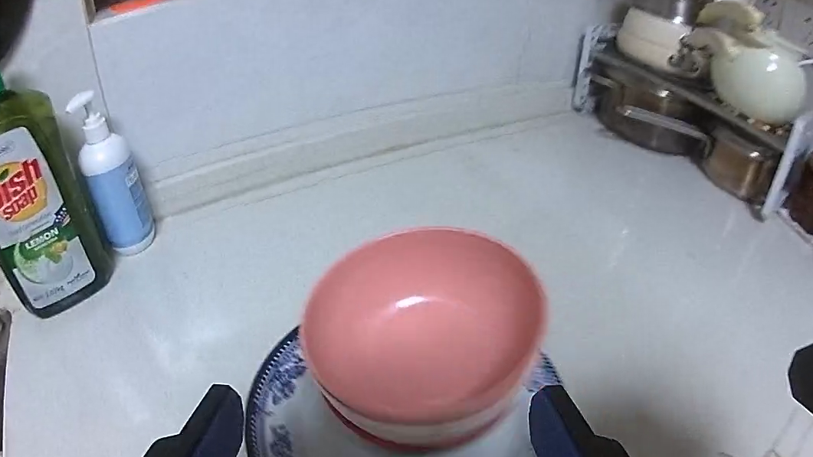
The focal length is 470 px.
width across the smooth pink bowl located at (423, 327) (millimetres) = 130
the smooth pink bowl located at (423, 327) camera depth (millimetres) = 283
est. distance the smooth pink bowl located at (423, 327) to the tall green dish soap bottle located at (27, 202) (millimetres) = 350
